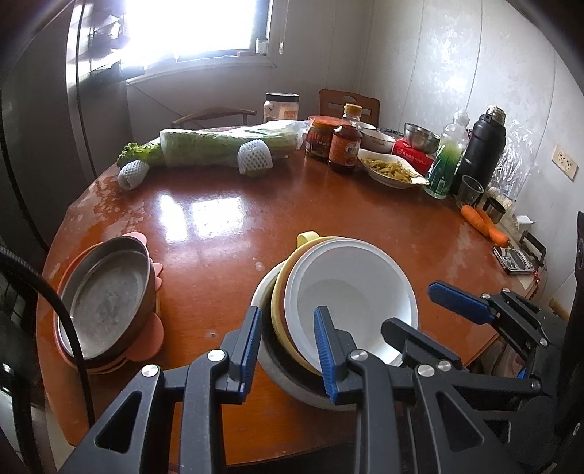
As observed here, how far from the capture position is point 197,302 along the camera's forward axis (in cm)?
21.3

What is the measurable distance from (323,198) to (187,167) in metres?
0.29

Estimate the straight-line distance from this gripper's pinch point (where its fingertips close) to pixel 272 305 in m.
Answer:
0.02

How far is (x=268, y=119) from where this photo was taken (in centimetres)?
53.8

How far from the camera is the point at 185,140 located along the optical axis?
356 mm

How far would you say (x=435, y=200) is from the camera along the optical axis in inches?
17.37

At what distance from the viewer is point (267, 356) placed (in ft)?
0.46

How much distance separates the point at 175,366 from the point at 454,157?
605 mm

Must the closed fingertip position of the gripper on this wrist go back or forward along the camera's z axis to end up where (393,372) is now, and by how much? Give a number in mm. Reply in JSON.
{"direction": "back", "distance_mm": 60}

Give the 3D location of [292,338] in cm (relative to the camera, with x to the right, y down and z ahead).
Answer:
(0.1, 5.2, 13.2)

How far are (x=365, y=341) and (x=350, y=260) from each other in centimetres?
6.4

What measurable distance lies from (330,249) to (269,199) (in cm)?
21.5

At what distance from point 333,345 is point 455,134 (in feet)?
1.71

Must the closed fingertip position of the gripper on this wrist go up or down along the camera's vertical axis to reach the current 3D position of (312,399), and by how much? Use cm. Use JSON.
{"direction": "down", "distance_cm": 5.8}

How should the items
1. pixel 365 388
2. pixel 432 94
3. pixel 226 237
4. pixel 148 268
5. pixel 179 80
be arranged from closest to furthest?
pixel 365 388, pixel 148 268, pixel 226 237, pixel 432 94, pixel 179 80

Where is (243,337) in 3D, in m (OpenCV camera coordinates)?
(-0.020, 0.036, 0.093)

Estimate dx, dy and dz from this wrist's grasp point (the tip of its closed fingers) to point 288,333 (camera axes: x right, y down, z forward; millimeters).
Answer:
(-1, 15, 5)

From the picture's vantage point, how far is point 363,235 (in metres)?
0.31

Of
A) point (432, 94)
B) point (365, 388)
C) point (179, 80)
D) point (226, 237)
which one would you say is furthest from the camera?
point (179, 80)

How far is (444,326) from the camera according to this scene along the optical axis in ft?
0.71

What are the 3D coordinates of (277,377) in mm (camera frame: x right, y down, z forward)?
(-8, 81, 132)

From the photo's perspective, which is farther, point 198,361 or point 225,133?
point 225,133

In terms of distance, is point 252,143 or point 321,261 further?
point 252,143

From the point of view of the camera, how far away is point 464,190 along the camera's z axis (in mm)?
402

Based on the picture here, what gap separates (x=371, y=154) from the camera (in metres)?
0.51

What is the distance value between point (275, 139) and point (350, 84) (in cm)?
133.4

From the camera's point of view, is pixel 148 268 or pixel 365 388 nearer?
pixel 365 388
